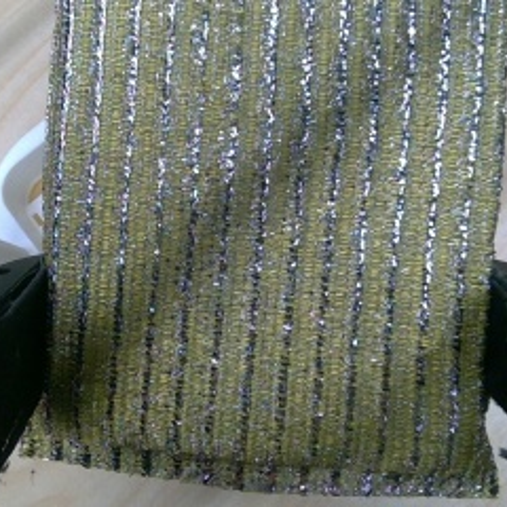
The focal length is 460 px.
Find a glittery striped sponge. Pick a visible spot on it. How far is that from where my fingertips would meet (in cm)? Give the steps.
Where the fingertips would meet: at (259, 279), depth ≈ 11.2 cm
Glittery striped sponge: at (275, 138), depth ≈ 7.8 cm
Ahead = object depth - fingertip depth = 7.8 - 11.2 = -3.4 cm
Right of the fingertips ≈ 0.0 cm
Down from the fingertips ≈ -2.6 cm
Straight-line distance = √(ahead² + right² + down²) = √((-3.4)² + 0.0² + (-2.6)²) = 4.3 cm
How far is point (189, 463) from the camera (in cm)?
8.0
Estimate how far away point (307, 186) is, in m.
0.078
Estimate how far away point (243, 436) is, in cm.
7.9
